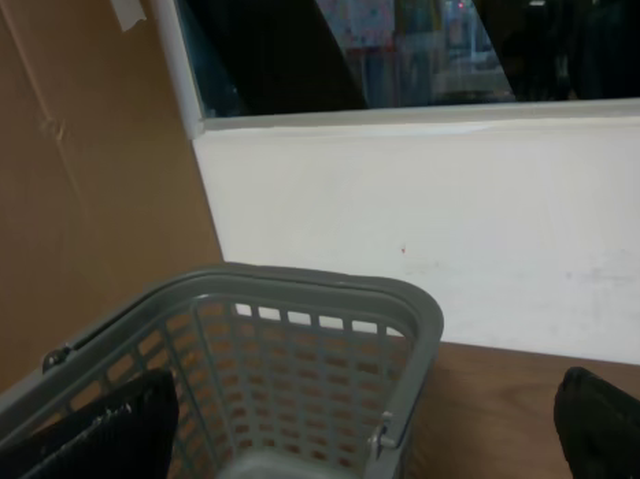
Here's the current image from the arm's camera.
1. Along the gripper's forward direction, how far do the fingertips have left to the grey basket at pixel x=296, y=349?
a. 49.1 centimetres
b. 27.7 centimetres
b. 27.7 centimetres
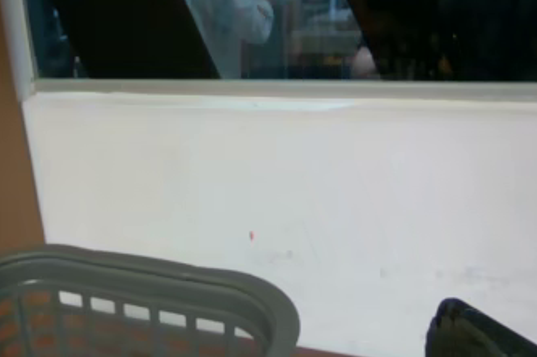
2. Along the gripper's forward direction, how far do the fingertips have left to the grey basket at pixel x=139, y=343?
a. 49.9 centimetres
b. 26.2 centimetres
b. 26.2 centimetres
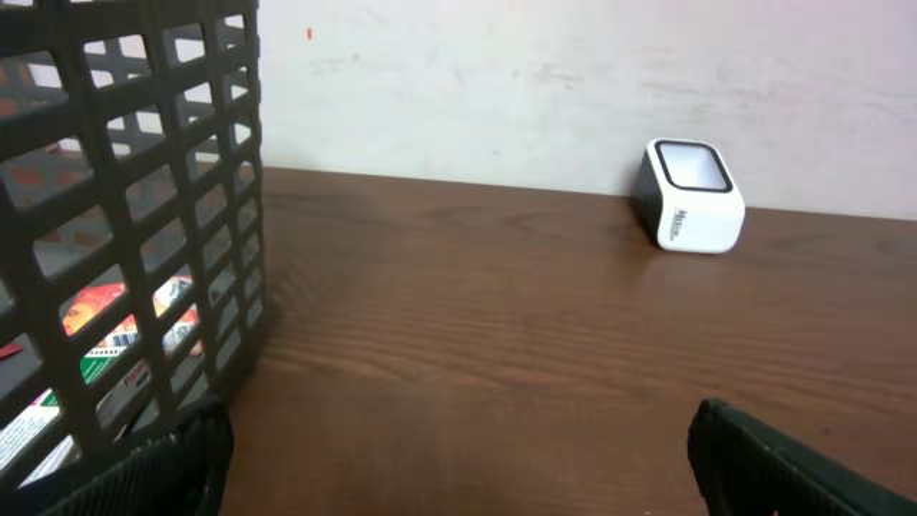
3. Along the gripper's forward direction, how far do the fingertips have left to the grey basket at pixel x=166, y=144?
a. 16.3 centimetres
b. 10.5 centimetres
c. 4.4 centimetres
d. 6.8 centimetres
b. 10.5 centimetres
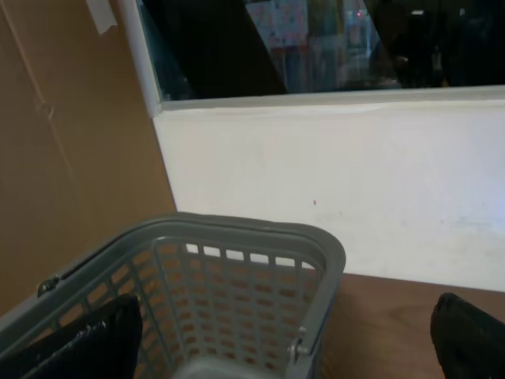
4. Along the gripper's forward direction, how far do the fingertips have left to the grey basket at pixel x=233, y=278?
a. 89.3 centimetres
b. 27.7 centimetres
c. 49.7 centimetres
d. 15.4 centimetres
b. 27.7 centimetres
